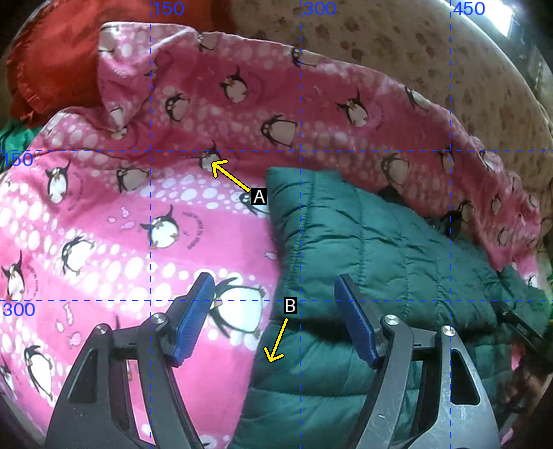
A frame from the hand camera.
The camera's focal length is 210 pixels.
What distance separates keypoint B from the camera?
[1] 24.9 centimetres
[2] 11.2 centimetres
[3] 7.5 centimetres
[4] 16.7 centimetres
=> 2
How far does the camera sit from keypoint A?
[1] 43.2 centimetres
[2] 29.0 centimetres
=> 2
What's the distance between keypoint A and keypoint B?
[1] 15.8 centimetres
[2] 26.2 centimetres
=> 2
